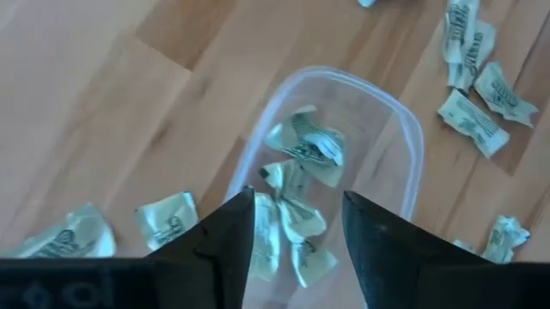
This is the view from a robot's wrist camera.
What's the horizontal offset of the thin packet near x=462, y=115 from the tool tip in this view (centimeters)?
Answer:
right by 13.4
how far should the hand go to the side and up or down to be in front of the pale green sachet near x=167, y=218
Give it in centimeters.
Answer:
left by 7.6, down by 3.6
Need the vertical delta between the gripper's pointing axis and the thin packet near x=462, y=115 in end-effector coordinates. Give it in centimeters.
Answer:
up by 1.2
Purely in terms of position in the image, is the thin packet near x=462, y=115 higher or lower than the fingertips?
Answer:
higher
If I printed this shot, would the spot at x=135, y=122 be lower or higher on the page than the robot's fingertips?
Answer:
higher
